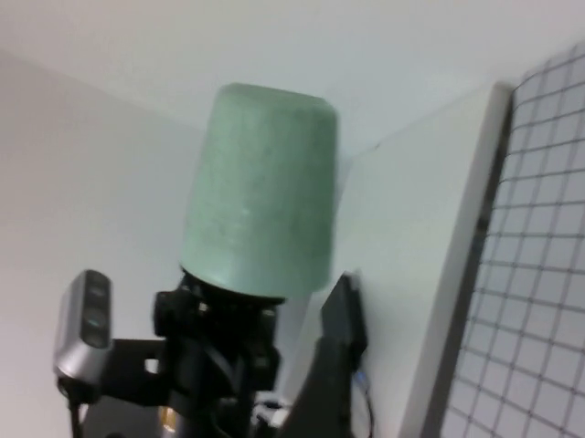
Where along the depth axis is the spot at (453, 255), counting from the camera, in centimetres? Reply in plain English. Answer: The camera is separated from the spot at (453, 255) by 72.0 centimetres.
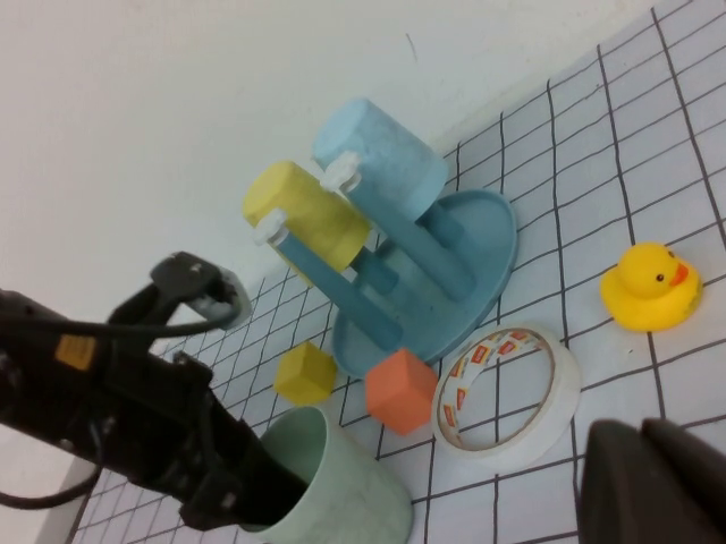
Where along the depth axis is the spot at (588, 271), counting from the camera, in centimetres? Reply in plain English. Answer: The camera is separated from the spot at (588, 271) by 36.3 centimetres.
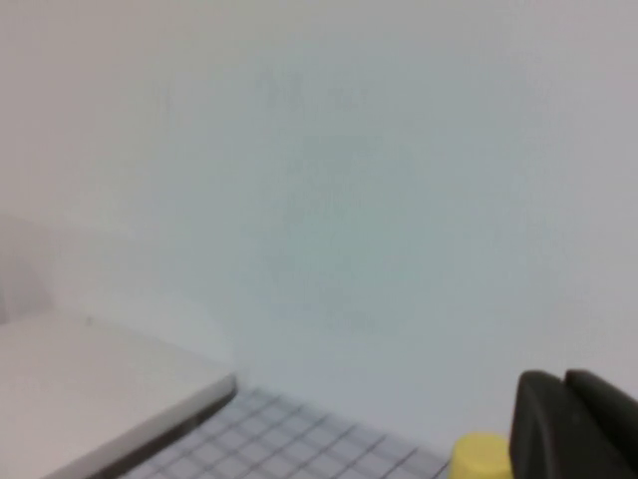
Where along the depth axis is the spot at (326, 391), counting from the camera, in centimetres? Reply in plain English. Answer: The camera is separated from the spot at (326, 391) by 71.7 centimetres.
